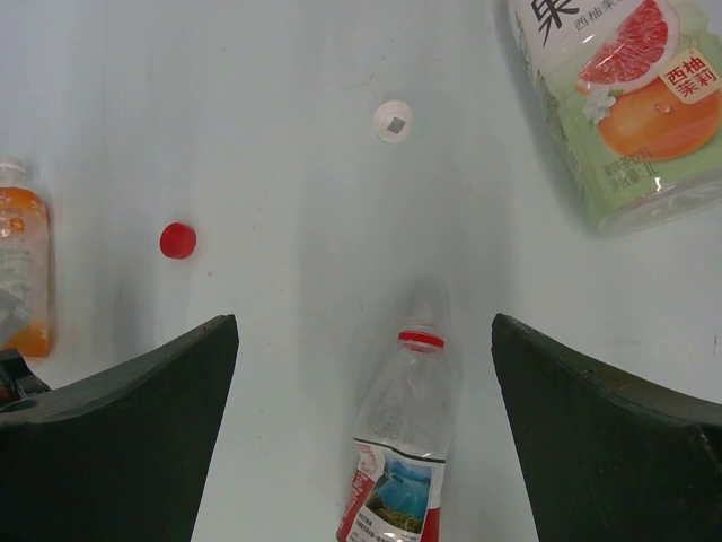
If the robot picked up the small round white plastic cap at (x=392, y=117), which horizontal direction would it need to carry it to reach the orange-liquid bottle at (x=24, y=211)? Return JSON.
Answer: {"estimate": "left"}
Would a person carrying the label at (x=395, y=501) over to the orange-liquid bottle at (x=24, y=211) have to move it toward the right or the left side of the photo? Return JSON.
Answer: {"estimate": "left"}
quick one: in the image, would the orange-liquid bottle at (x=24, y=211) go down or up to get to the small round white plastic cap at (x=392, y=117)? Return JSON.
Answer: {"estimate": "up"}
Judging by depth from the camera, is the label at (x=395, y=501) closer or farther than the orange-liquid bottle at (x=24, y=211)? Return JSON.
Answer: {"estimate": "closer"}
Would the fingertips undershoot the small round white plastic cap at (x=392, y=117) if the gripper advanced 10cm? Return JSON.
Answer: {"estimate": true}
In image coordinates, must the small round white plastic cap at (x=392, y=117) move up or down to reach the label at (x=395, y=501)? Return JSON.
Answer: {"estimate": "down"}
